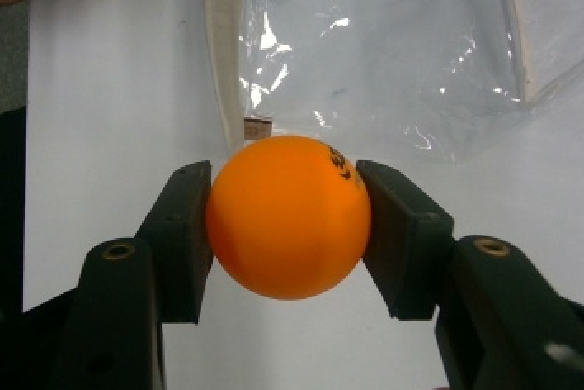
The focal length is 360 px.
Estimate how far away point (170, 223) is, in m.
0.07
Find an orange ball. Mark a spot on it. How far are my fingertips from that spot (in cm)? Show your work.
Where the fingertips would meet: at (286, 219), depth ≈ 11.2 cm
Orange ball: at (287, 217), depth ≈ 8.0 cm
Forward = object depth - fingertip depth = 8.0 - 11.2 = -3.2 cm
Right of the fingertips ≈ -0.2 cm
Down from the fingertips ≈ -0.2 cm
Distance = √(forward² + right² + down²) = √((-3.2)² + (-0.2)² + (-0.2)²) = 3.2 cm
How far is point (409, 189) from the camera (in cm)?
8.7
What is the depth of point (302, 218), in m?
0.08
